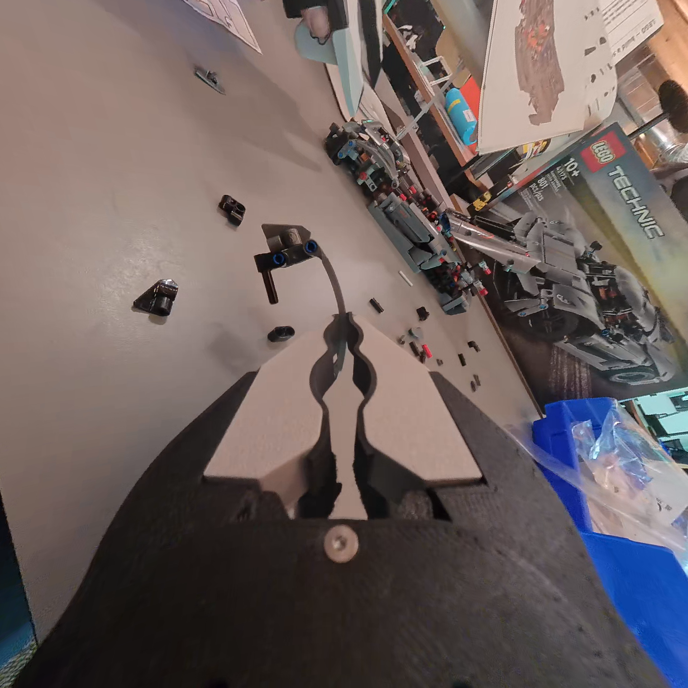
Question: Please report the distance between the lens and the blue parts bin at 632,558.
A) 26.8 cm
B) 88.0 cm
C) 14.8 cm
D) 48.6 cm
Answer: A)

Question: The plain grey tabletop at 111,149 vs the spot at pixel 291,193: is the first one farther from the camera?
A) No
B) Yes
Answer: A)

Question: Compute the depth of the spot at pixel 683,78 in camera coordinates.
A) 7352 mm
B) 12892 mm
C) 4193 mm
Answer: C)

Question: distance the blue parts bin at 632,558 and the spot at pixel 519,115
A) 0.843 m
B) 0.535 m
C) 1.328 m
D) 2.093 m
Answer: B)

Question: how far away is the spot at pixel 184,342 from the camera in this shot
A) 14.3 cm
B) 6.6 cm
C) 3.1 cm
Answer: A)

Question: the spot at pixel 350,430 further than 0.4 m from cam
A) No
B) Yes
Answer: A)

